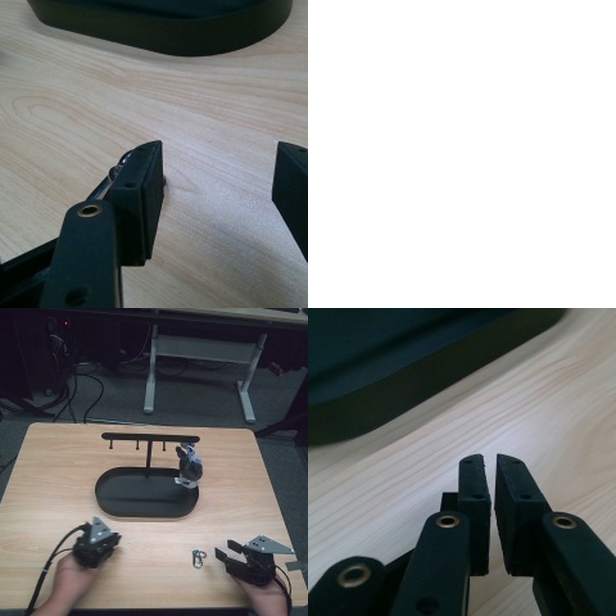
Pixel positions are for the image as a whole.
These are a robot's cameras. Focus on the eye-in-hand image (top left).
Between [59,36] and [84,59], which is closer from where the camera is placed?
[84,59]

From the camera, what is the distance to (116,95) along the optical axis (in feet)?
0.689

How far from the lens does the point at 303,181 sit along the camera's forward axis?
75mm

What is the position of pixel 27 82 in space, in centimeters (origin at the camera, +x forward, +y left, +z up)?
(25.0, 10.4, 5.9)

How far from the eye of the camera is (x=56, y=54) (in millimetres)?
268

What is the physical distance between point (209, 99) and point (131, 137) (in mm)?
57

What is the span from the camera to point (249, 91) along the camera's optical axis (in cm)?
17.8

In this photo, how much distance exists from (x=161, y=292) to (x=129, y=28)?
19.6 centimetres

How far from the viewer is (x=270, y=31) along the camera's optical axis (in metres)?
0.207

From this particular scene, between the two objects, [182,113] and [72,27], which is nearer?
[182,113]

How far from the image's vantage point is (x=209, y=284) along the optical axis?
11.6cm

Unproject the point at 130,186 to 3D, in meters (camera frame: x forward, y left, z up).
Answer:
(0.077, 0.006, -0.009)

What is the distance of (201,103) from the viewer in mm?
183

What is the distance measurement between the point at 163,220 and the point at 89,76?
14.5 centimetres

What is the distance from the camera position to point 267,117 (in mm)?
162

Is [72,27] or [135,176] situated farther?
[72,27]

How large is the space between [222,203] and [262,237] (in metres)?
0.025
